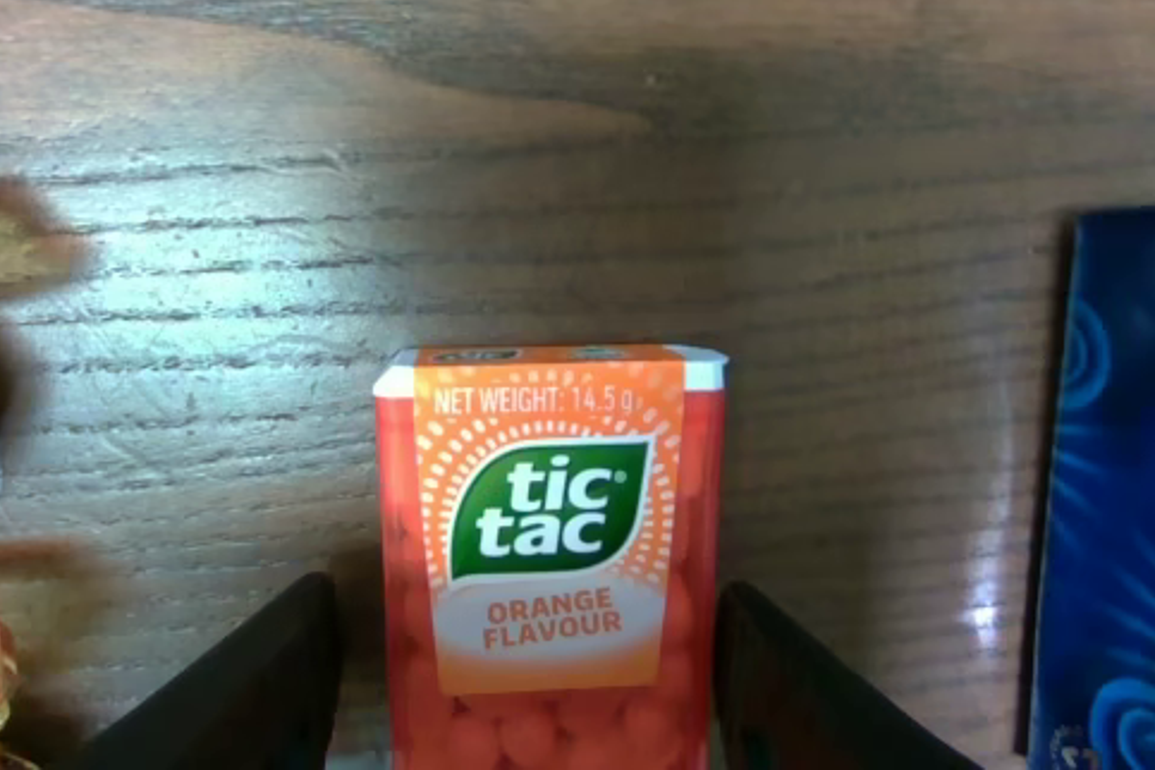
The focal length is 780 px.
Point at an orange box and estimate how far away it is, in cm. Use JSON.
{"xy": [546, 443], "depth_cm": 7.7}
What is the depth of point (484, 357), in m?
0.085
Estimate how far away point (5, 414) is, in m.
0.092
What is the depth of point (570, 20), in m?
0.094
